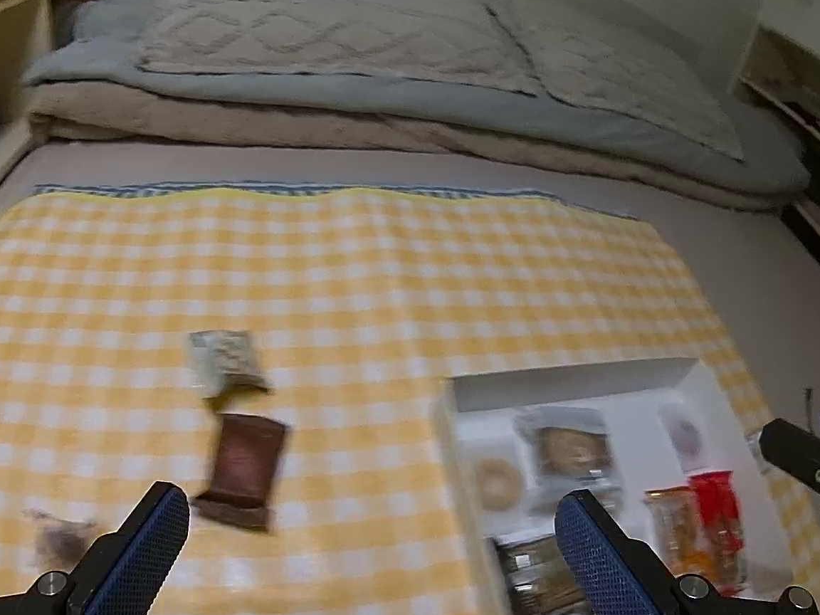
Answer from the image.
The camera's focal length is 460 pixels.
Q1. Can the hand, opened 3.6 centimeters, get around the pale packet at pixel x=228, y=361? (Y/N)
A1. N.

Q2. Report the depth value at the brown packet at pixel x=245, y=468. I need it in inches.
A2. ~12.9 inches.

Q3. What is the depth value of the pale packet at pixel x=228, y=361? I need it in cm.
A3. ~36.8 centimeters.

